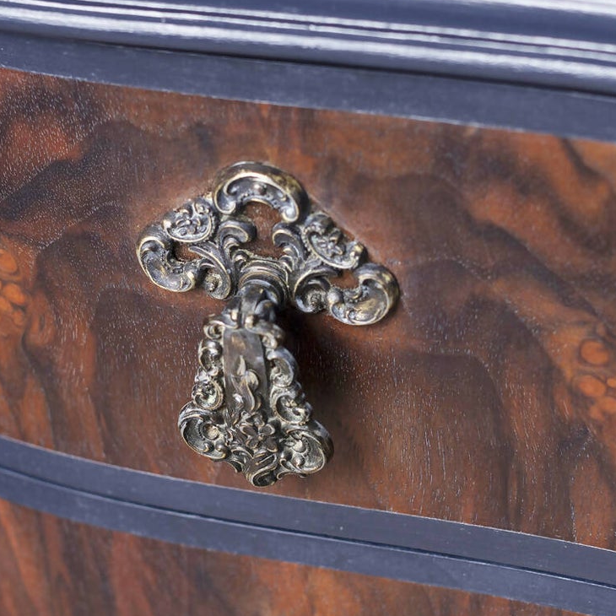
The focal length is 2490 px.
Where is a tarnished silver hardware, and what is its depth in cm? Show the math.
Position in the image: (246, 323)
Edge pixels: (256, 163), (263, 484)
Apparent size = √((263 - 256)² + (484 - 163)²) = 321 px
Physical size ≈ 8.0 cm
Depth = focal length × physical size / apparent size = 2490 × 8.0 / 321 = 62.1 cm
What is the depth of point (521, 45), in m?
0.565
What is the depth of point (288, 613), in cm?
69.3
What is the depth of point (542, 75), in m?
0.566
